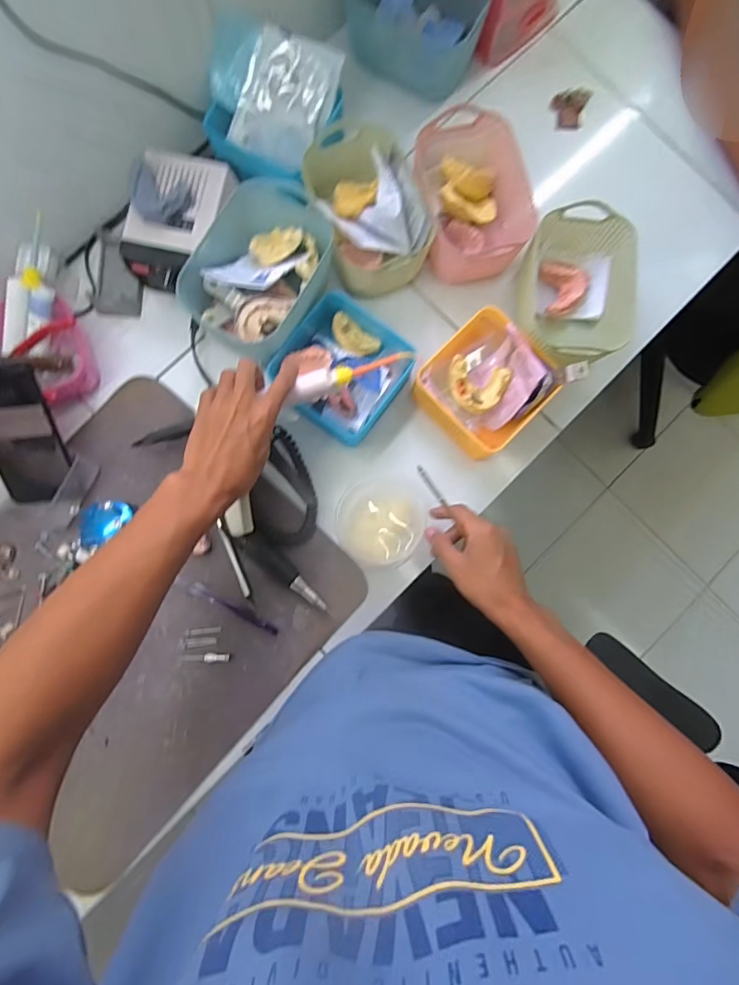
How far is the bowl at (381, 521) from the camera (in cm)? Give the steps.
Opposite edges: (379, 475), (379, 568)
Physical size ≈ 11.1 cm
Apparent size = 568 - 475 = 93 px
Focal length ≈ 470 px
Distance = focal length · physical size / apparent size = 470 · 11.1 / 93 = 56.1 cm
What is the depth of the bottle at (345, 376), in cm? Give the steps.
Opposite edges: (288, 397), (413, 355)
Physical size ≈ 14.0 cm
Apparent size = √((413 - 288)² + (397 - 355)²) = 132 px
Distance = focal length · physical size / apparent size = 470 · 14.0 / 132 = 49.8 cm
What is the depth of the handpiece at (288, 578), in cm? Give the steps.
Opposite edges: (241, 538), (327, 610)
Physical size ≈ 13.2 cm
Apparent size = √((327 - 241)² + (610 - 538)²) = 112 px
Distance = focal length · physical size / apparent size = 470 · 13.2 / 112 = 55.4 cm
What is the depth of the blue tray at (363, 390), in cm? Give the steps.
Opposite edges: (379, 320), (303, 417)
Physical size ≈ 14.7 cm
Apparent size = √((379 - 303)² + (417 - 320)²) = 123 px
Distance = focal length · physical size / apparent size = 470 · 14.7 / 123 = 56.2 cm
